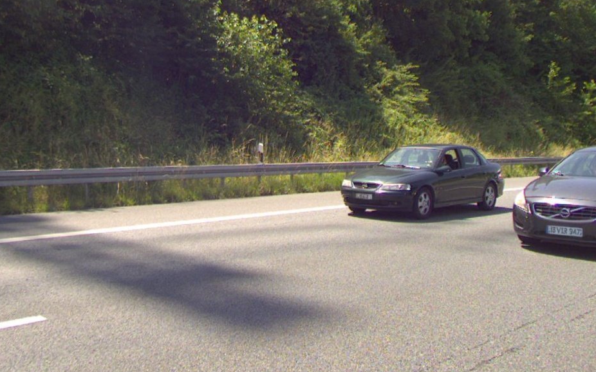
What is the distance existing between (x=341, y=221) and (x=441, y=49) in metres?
29.8

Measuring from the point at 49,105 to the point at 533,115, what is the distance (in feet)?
110

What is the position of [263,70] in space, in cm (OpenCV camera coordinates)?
(-129, -409, 2346)

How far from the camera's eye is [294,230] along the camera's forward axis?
10.3 metres

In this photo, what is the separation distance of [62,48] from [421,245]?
1556 centimetres

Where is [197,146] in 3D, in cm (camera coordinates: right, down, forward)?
(-320, -121, 2003)

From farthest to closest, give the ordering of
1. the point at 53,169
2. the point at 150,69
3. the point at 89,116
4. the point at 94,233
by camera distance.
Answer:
1. the point at 150,69
2. the point at 89,116
3. the point at 53,169
4. the point at 94,233

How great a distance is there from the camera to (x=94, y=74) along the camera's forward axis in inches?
806

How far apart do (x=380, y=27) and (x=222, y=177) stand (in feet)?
68.8

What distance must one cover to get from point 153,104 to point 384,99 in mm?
13672

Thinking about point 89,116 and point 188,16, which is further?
point 188,16

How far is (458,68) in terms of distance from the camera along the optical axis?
40.2 meters

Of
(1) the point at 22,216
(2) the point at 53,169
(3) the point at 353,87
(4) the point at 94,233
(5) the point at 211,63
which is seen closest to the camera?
(4) the point at 94,233

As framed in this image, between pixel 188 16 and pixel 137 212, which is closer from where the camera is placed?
pixel 137 212

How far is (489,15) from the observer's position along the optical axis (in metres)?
43.3

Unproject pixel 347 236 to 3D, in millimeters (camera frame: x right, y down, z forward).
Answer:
(744, 736, 10157)

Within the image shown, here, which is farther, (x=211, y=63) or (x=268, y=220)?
(x=211, y=63)

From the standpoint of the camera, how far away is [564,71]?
50.7m

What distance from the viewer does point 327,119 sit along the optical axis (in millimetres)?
25964

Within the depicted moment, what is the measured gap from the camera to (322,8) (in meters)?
29.5

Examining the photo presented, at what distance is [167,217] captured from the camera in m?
11.5

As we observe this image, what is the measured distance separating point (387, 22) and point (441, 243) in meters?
31.3

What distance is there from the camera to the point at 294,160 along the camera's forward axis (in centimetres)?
2258
